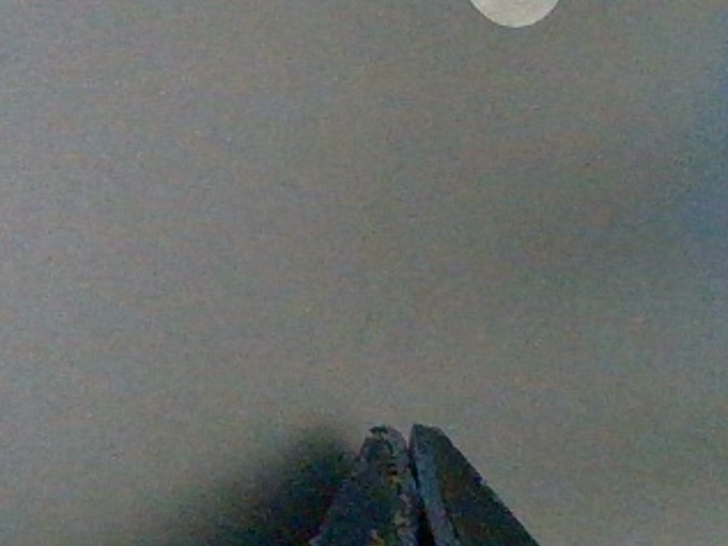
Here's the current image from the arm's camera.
From the camera, how far is the spot at pixel (90, 264)? About 0.086 m.
Does the spot at pixel (83, 427) sit beyond the 0.04 m mark from the camera? (Y/N) Y.
In this picture, how far from the camera is the spot at pixel (239, 264)? About 0.096 m.
